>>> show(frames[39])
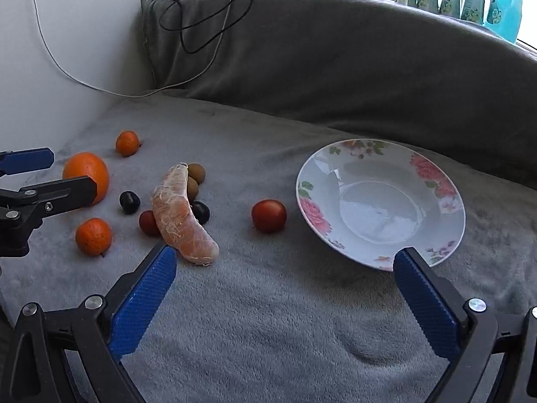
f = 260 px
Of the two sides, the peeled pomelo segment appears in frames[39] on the left.
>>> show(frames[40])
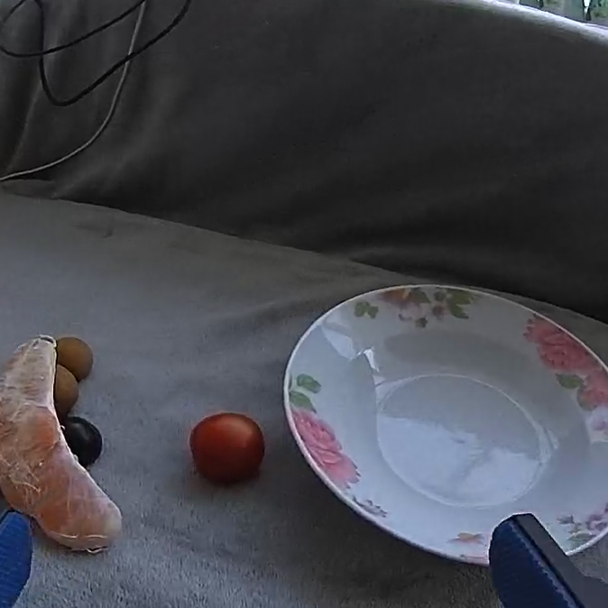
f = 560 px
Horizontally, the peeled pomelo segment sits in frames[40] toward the left.
